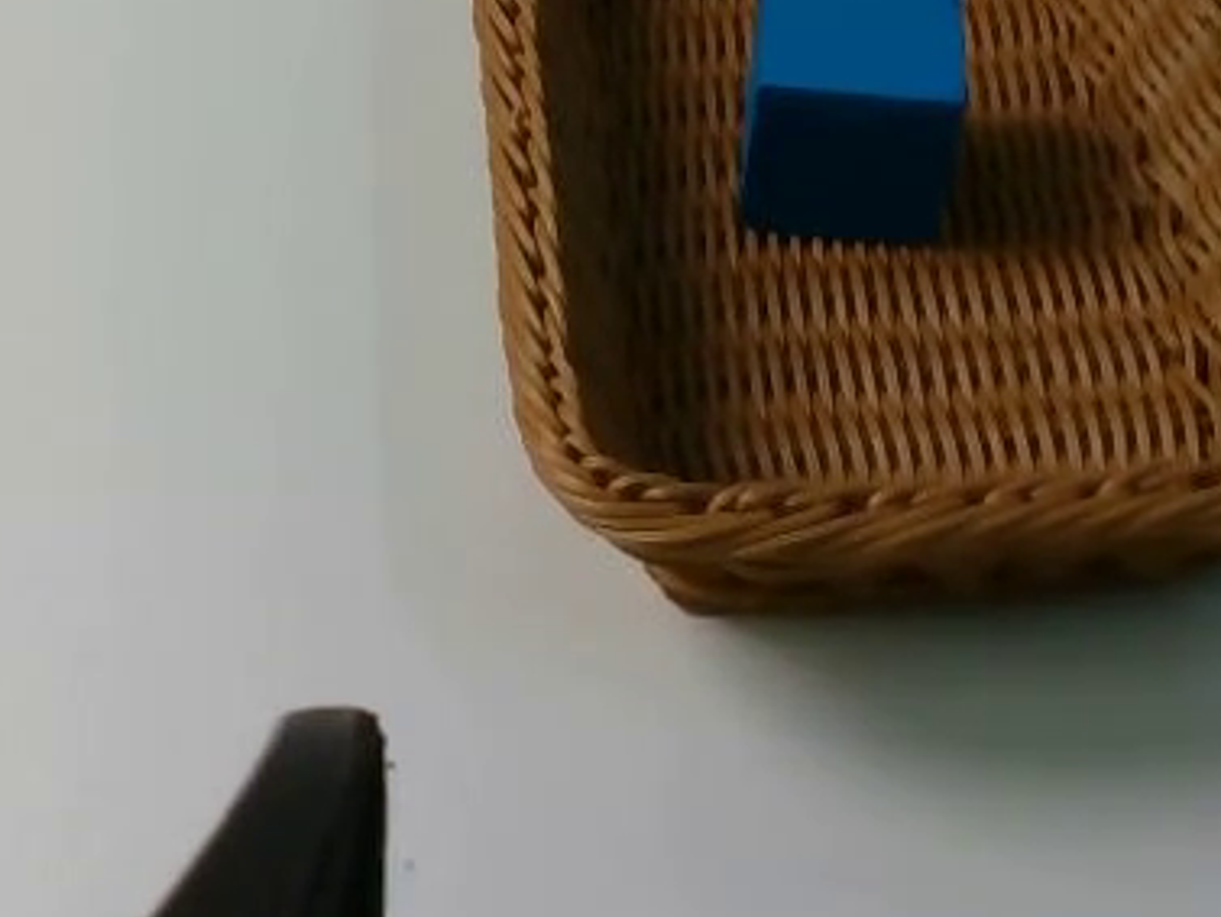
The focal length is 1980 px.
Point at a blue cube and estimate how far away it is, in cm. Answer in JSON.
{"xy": [853, 95], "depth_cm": 47.7}
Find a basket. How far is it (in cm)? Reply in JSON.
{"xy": [516, 205], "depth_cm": 45.4}
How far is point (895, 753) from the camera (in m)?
0.43
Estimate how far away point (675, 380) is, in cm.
48.9
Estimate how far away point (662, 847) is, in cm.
41.9
